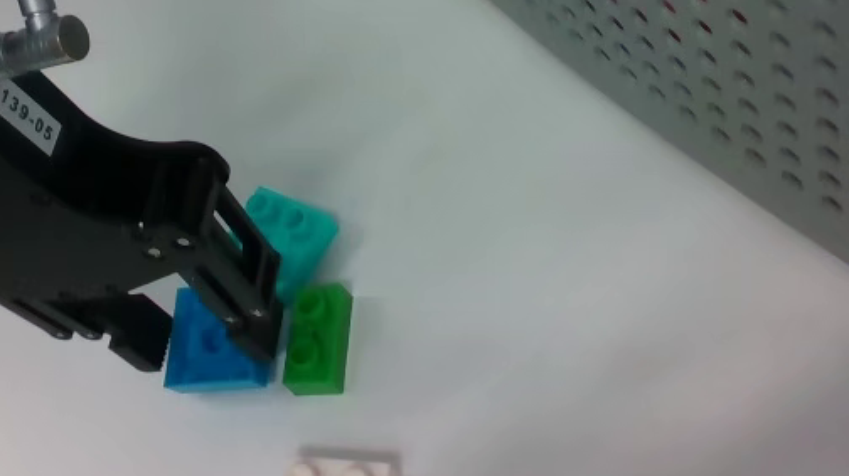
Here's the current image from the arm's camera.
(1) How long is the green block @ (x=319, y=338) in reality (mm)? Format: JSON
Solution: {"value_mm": 32}
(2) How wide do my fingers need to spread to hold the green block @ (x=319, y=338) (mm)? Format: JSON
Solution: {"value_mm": 18}
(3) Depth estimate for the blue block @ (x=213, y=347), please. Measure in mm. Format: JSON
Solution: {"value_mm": 307}
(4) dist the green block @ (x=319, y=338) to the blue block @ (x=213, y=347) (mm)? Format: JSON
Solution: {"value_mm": 33}
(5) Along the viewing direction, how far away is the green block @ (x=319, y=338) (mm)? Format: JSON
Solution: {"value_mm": 298}
